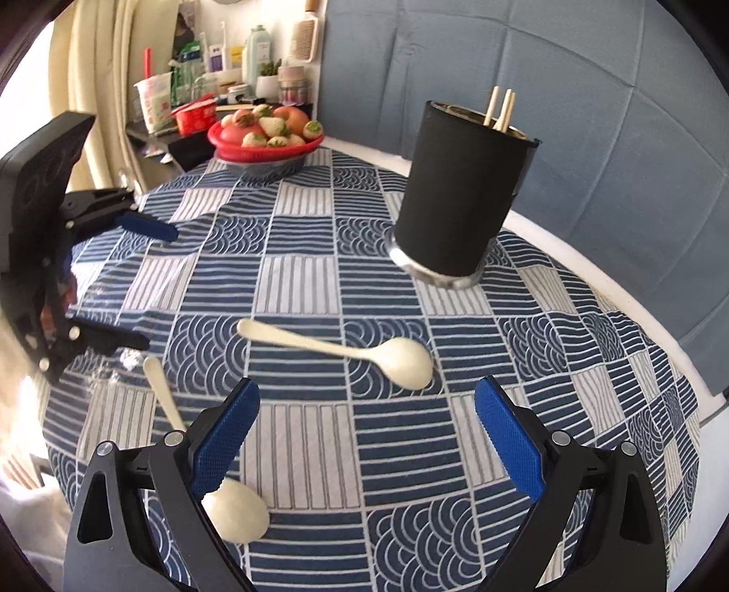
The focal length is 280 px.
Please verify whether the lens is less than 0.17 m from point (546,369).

no

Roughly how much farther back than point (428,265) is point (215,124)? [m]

0.060

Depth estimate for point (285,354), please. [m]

0.200

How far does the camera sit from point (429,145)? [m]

0.197

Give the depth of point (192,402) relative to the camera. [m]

0.162

